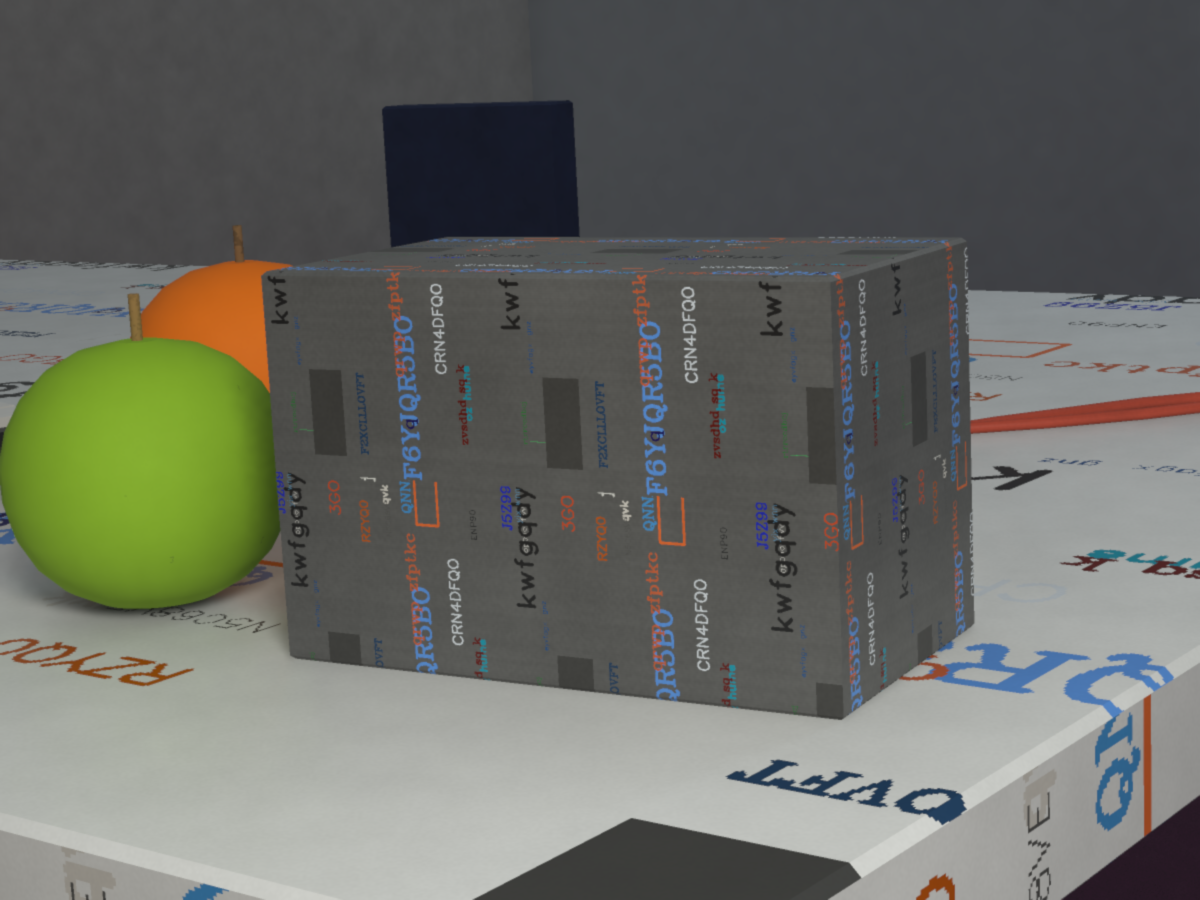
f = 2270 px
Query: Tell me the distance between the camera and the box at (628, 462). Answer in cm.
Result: approx. 40.7cm
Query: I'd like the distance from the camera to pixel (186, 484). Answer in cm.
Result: approx. 47.3cm
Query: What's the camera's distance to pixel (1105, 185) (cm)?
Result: approx. 450.4cm
